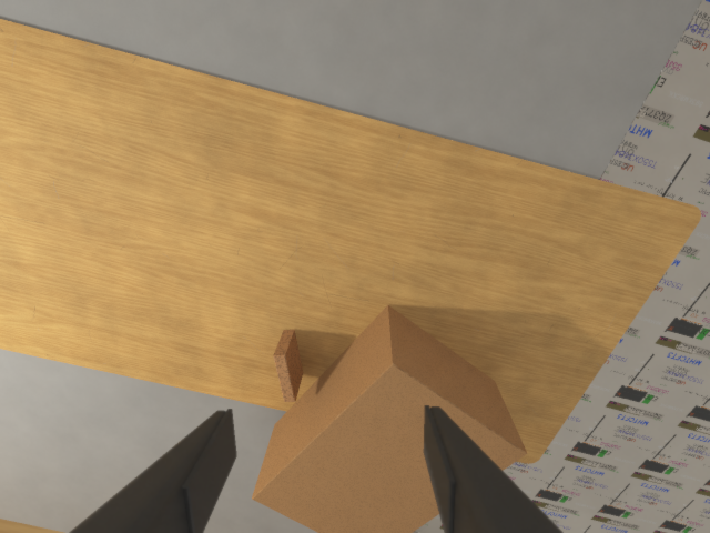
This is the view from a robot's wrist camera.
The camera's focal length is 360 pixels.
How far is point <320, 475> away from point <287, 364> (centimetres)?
Around 10.0 centimeters.
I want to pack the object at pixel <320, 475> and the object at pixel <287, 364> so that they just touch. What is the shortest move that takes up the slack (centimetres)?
Around 1.7 centimeters.
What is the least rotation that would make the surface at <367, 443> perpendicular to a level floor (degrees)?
Around 90°.
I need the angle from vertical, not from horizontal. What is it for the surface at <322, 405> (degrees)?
Around 0°.
